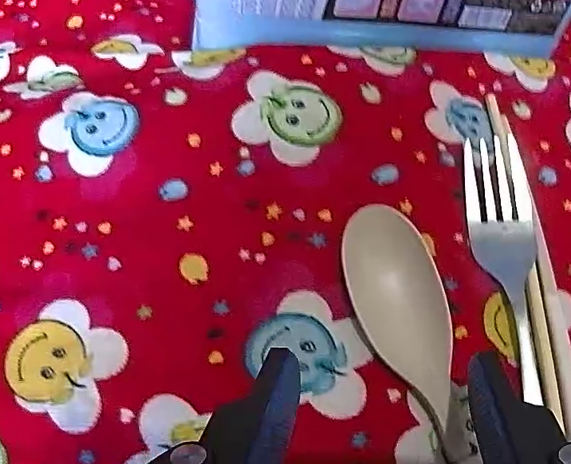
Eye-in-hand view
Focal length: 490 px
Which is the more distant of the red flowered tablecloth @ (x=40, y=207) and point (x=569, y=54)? The more distant is point (x=569, y=54).
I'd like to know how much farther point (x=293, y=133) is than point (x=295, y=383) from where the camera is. Something like 0.063 m.
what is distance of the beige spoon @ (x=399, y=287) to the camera I'd estimate 0.143 m.
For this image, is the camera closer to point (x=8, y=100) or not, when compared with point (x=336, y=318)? No.
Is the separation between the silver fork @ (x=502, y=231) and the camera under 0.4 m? Yes.
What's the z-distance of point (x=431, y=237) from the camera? Somewhere near 0.159 m.
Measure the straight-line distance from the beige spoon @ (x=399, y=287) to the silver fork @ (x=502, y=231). I'd say 0.049 m.
